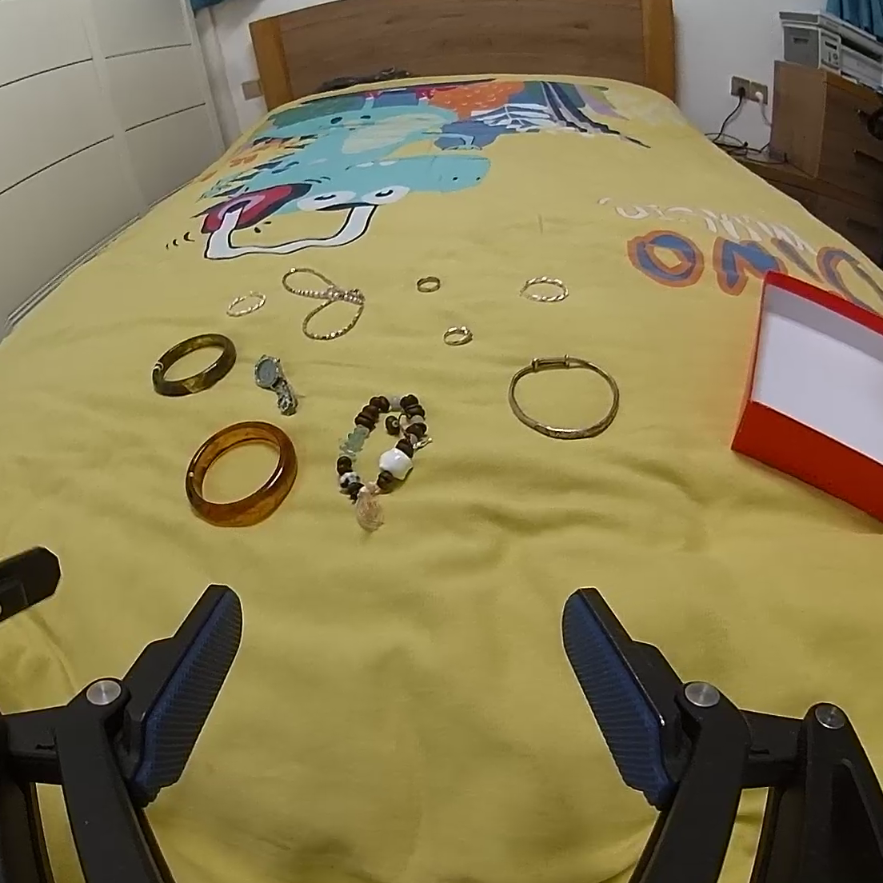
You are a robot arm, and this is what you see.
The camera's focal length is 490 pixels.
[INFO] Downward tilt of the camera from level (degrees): 46 deg
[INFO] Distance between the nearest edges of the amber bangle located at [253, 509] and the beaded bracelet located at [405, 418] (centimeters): 3 cm
